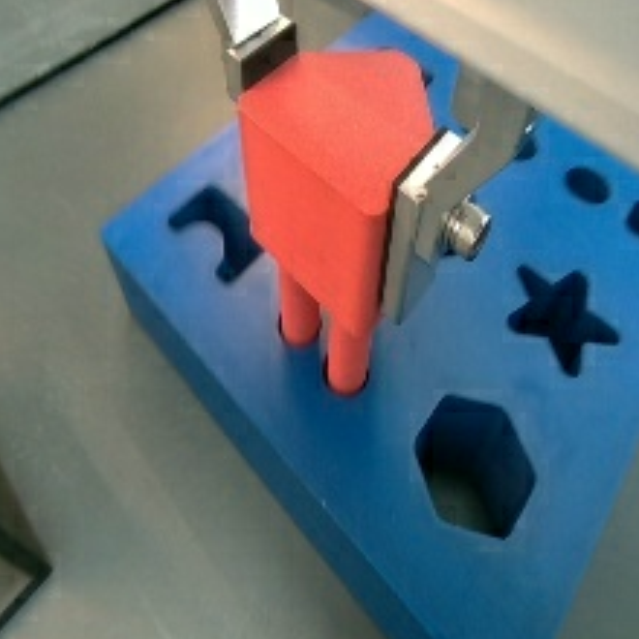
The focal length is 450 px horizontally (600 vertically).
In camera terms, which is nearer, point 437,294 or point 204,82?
point 437,294

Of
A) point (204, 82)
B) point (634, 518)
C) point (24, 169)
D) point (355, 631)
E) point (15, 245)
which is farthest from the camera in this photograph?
point (204, 82)

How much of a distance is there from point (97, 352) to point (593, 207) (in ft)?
0.867

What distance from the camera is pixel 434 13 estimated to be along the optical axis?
0.075 meters

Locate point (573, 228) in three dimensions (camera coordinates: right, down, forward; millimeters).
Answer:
(121, -33, 218)

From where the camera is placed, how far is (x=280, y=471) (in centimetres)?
17.6

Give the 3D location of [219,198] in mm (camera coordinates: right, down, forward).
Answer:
(-52, -47, 235)

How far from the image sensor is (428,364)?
18.3 cm

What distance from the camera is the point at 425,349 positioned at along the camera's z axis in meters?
0.187

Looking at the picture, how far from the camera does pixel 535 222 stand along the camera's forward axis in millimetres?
220

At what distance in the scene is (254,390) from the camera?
17.8 cm

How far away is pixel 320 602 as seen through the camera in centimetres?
18.7

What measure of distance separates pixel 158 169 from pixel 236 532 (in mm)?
206

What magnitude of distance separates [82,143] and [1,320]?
126 millimetres

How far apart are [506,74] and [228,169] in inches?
7.46

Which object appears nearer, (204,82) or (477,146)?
(477,146)

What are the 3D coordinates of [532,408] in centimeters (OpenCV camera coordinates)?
(8.1, 2.5, 17.4)

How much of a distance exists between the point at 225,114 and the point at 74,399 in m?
0.196

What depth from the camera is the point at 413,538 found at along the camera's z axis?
0.151 metres

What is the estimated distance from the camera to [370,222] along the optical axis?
0.372 ft

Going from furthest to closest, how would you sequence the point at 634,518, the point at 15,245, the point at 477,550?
1. the point at 15,245
2. the point at 634,518
3. the point at 477,550

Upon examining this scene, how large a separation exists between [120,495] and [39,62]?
12.16 inches
